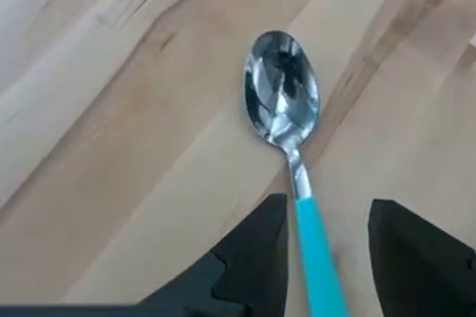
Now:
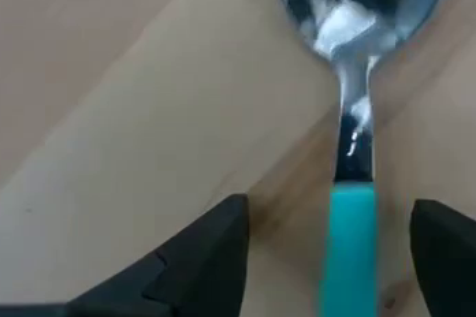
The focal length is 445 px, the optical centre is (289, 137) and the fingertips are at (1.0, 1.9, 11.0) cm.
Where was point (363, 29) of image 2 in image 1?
[288, 127]
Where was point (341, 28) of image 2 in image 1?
[279, 127]
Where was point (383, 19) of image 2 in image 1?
[295, 124]
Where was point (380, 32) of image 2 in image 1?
[297, 129]
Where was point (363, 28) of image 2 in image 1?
[287, 127]
